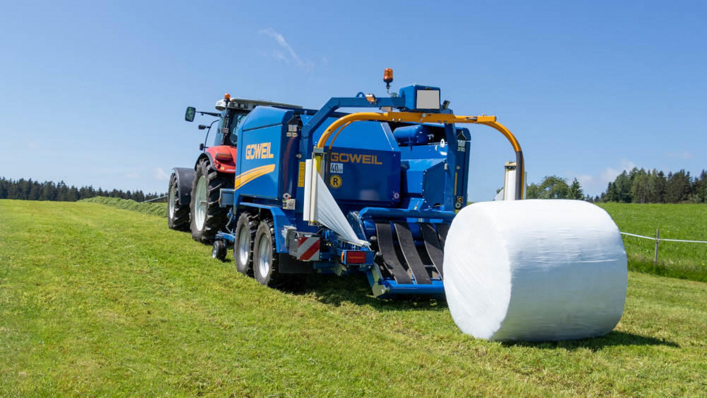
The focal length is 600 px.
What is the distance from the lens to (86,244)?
1009 cm

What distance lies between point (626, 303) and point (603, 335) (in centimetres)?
255

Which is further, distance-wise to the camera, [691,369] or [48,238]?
[48,238]

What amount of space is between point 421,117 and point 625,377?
384cm

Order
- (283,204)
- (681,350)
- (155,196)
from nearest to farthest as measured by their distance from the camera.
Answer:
(681,350) < (283,204) < (155,196)

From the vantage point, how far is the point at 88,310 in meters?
5.84

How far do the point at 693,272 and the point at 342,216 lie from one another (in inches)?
333

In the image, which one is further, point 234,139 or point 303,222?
point 234,139

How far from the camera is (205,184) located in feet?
39.4

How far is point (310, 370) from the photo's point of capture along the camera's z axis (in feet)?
14.4

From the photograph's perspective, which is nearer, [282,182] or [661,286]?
[282,182]

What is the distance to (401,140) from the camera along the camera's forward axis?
941 centimetres

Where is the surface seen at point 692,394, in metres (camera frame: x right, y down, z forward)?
(2.37, 1.36, 4.17)

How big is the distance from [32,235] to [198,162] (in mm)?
3540

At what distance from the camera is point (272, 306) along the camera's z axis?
6637mm

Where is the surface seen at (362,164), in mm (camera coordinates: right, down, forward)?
(131, -477, 8352)

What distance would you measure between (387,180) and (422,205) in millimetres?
648

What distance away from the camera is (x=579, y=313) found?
5.19 metres

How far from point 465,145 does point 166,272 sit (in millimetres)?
4567

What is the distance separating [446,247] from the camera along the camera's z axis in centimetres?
617

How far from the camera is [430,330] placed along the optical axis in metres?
5.90

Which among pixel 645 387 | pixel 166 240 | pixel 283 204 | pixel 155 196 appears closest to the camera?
pixel 645 387

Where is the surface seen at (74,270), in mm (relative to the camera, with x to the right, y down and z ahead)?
(-3671, 943, 7852)
